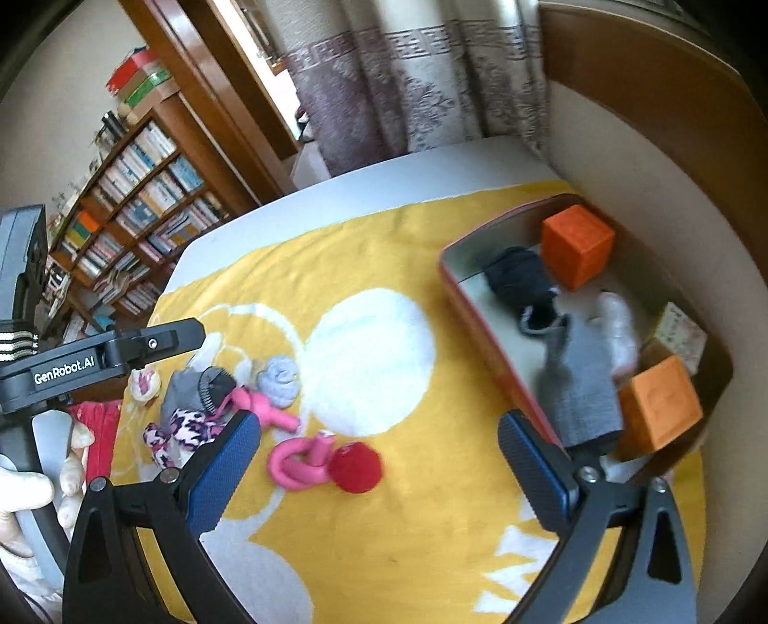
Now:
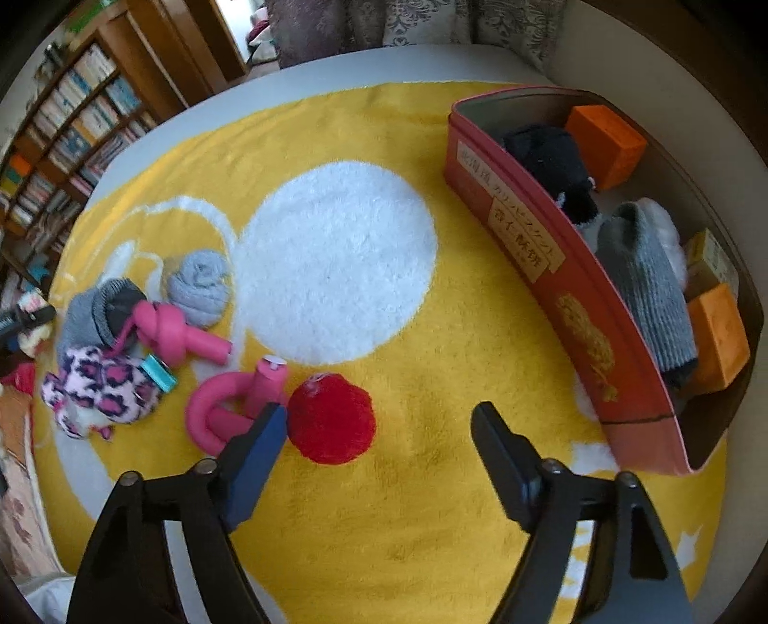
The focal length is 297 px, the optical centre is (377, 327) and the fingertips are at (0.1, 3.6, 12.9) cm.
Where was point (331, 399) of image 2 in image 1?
[356, 455]
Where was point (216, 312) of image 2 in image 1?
[290, 399]
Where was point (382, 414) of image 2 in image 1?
[390, 467]
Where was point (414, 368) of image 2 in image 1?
[412, 440]
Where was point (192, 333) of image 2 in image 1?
[274, 412]
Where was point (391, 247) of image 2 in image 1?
[404, 359]
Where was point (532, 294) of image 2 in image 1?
[497, 387]
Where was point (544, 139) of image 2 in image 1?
[512, 265]
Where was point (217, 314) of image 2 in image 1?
[291, 400]
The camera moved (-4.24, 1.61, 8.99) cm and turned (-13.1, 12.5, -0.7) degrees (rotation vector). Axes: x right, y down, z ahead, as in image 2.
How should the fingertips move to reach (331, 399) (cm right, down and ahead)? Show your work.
In image 1: (356, 455)
Lens distortion: small
With the camera's turn undone = (356, 455) rotated by (13.1, -12.5, 0.7) degrees = (291, 383)
Disparity in x = 291 - 331 = -40 px
Pixels from centre = 291 - 377 = -86 px
Depth = (focal length × move right - pixels from centre × move ahead) / disparity = (297 × (-4.24) - (-86) × 8.99) / (-40) = (-1259.28 - (-773.14)) / (-40) = -486.14 / (-40) = 12.2 cm
Right of the camera = (x - centre x) × depth / focal length = (331 - 377) × 12.2 / 297 = -1.9 cm
Down from the camera = (y - centre y) × depth / focal length = (399 - 327) × 12.2 / 297 = 3.0 cm
From the fingertips = (right, down, depth) - fingertips = (-1.9, 3.0, 12.2) - (0.1, 3.6, 12.9) = (-2.0, -0.6, -0.7) cm
Between the fingers? maybe
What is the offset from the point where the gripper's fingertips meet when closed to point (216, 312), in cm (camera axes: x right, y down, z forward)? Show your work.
In image 1: (290, 399)
Lens distortion: too large to triangulate
Depth ≈ 16.4 cm
Right of the camera ≈ -10.0 cm
Down from the camera ≈ -0.9 cm
From the fingertips = (right, down, depth) - fingertips = (-10.0, -0.9, 16.4) - (0.1, 3.6, 12.9) = (-10.1, -4.5, 3.5) cm
Between the fingers? no
